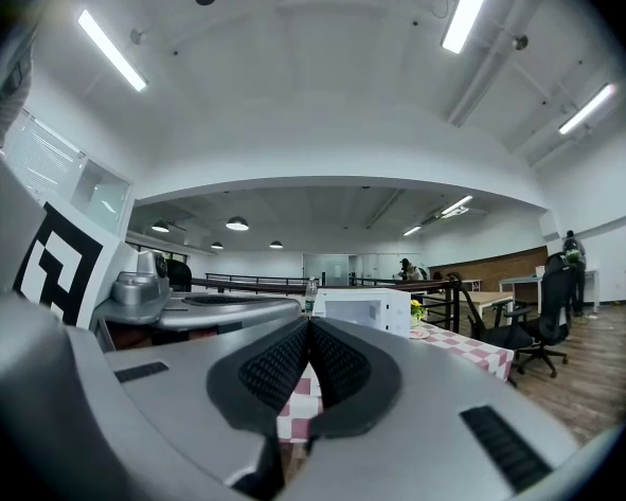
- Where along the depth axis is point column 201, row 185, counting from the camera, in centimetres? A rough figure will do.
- I'd estimate 172 centimetres.
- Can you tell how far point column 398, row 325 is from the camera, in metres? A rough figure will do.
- Close to 0.69 metres.
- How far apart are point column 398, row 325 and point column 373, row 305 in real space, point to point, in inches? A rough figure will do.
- approx 7 inches
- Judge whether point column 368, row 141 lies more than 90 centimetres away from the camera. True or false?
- true
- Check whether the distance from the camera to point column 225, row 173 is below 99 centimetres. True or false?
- false
